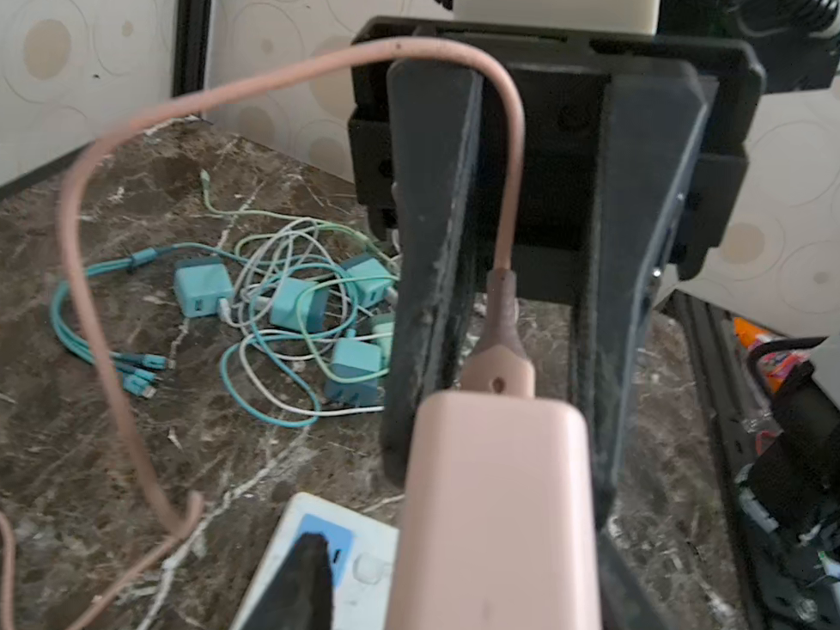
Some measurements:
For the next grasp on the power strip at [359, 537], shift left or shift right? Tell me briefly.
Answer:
Left, that's it.
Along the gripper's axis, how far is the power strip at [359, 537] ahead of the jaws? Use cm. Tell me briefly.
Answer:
17.7 centimetres.
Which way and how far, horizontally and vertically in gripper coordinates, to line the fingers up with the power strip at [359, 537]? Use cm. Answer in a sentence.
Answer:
The gripper should go 5.8 centimetres left and 23.1 centimetres down.
